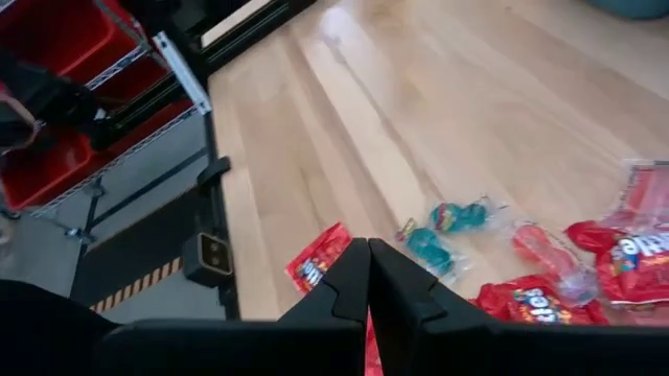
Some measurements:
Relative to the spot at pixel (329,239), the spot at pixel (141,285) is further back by 1329 mm.
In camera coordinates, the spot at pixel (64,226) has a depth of 2038 mm.
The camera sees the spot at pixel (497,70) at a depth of 359 mm.
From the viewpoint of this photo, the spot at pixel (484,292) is 252 mm away.
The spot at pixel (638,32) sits 309 mm from the camera.
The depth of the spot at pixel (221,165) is 475 mm.
